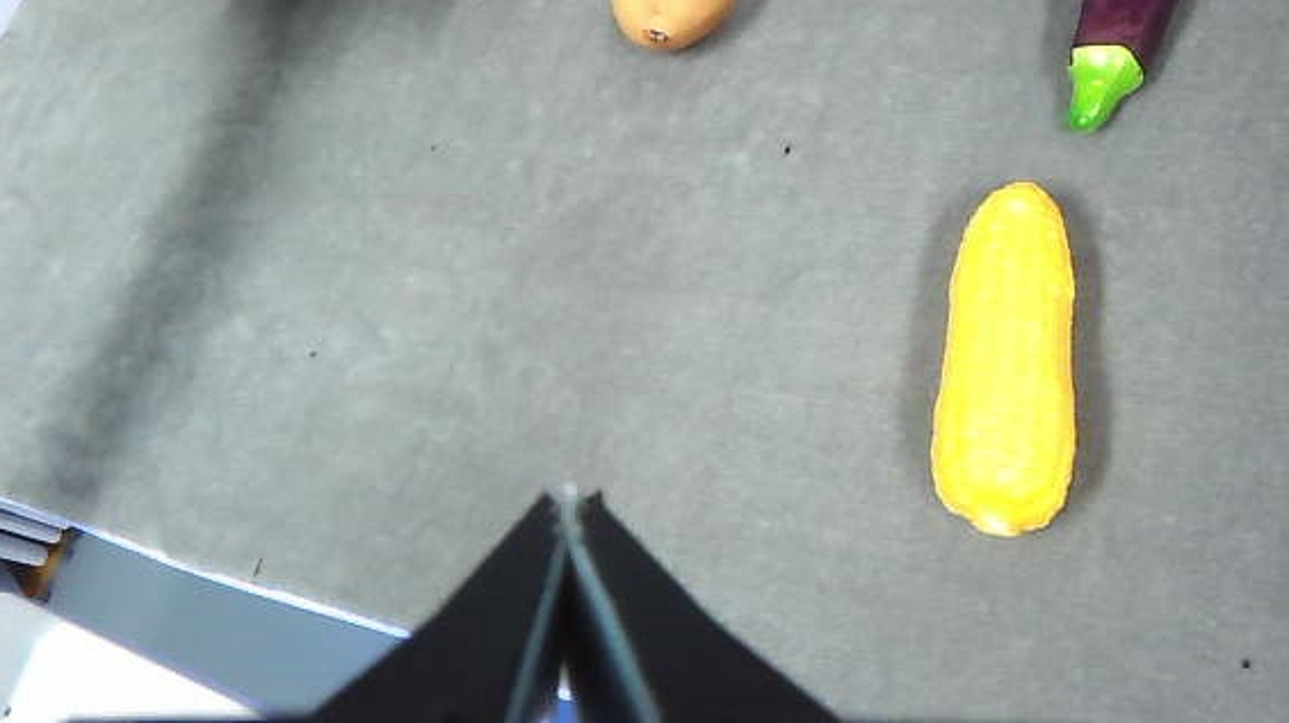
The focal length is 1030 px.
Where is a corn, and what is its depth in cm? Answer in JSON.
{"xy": [1002, 452], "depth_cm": 34.0}
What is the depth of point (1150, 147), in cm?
39.9
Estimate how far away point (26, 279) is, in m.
0.72
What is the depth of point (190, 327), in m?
0.62
